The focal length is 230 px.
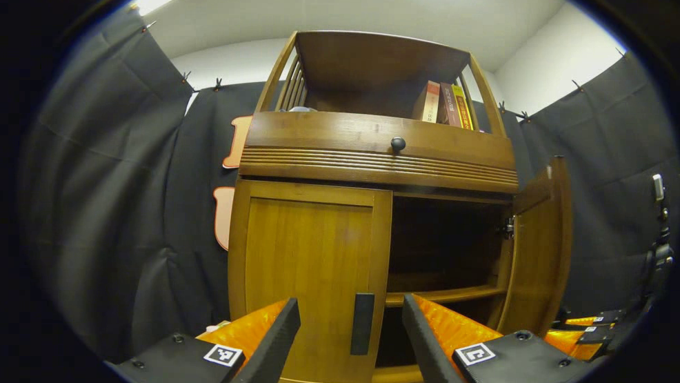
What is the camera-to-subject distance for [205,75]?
1458mm

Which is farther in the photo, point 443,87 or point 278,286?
point 443,87

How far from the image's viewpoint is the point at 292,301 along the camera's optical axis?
14.2 cm

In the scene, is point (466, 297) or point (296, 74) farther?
point (296, 74)

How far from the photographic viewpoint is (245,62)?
4.823ft

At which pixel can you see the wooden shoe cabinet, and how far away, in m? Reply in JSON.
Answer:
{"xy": [378, 154], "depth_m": 0.365}

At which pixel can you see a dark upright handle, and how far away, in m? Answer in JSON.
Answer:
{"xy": [362, 323], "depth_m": 0.304}

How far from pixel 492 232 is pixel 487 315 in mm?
230

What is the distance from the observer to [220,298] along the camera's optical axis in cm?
81.0

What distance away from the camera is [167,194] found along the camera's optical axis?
771mm

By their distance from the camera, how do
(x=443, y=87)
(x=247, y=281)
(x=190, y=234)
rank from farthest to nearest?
(x=190, y=234) > (x=443, y=87) > (x=247, y=281)

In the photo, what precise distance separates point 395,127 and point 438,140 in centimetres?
8.5

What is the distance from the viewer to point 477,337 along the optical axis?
0.233 ft

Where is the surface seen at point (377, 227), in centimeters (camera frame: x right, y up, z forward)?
(6.0, -6.5, 34.5)

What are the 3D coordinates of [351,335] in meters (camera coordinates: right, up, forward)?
(0.017, -0.286, 0.309)

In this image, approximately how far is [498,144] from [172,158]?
3.979 feet

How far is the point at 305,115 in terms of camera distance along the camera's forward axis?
0.391m

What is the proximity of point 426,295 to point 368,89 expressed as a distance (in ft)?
2.609

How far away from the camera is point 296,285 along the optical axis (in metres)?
0.328
